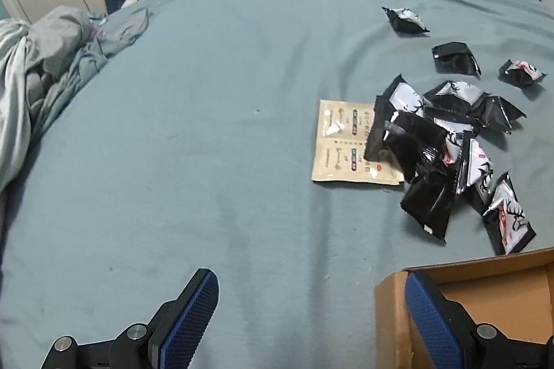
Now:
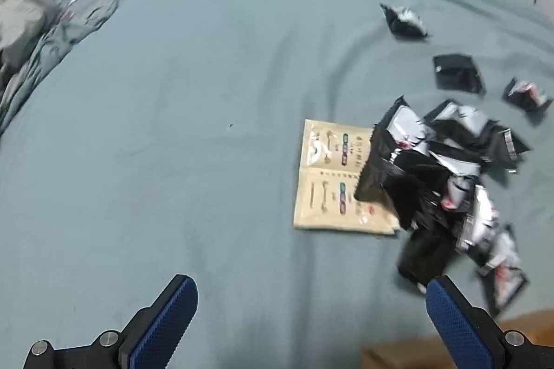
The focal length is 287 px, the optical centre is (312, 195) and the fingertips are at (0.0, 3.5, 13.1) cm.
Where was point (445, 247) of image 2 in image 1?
[447, 194]
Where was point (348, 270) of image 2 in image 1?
[360, 216]
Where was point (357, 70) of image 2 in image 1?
[364, 61]
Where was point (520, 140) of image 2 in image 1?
[513, 107]
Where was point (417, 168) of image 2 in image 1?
[415, 128]
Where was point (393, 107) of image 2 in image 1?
[393, 84]
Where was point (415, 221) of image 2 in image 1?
[417, 172]
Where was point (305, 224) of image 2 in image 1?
[322, 179]
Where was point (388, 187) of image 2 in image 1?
[391, 144]
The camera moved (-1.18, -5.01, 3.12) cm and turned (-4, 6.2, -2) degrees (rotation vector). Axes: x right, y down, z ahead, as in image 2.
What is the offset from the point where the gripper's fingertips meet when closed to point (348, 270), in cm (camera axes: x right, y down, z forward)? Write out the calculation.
In image 1: (360, 216)
Lens distortion: small
Without the rotation = (360, 216) rotated by (4, -6.2, 2) degrees = (328, 197)
Disparity in y = 197 - 270 = -73 px
Pixels from centre = 197 - 195 = 2 px
Depth = (focal length × move down - pixels from centre × move ahead) / disparity = (287 × (-5.01) - 2 × 3.12) / (-73) = (-1437.87 - 6.24) / (-73) = -1444.11 / (-73) = 19.8 cm
Right of the camera = (x - centre x) × depth / focal length = (348 - 312) × 19.8 / 287 = 2.5 cm
Down from the camera = (y - centre y) × depth / focal length = (270 - 195) × 19.8 / 287 = 5.2 cm
Offset = (right, down, depth) - fingertips = (2.5, 5.2, 19.8) - (0.0, 3.5, 13.1) = (2.5, 1.7, 6.7) cm
Between the fingers? no
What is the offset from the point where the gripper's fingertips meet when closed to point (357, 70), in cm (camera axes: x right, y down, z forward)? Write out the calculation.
In image 1: (364, 61)
Lens distortion: too large to triangulate
Estimated depth ≈ 27.8 cm
Right of the camera ≈ 4.6 cm
Down from the camera ≈ -13.1 cm
Offset = (right, down, depth) - fingertips = (4.6, -13.1, 27.8) - (0.0, 3.5, 13.1) = (4.6, -16.6, 14.7) cm
Between the fingers? no
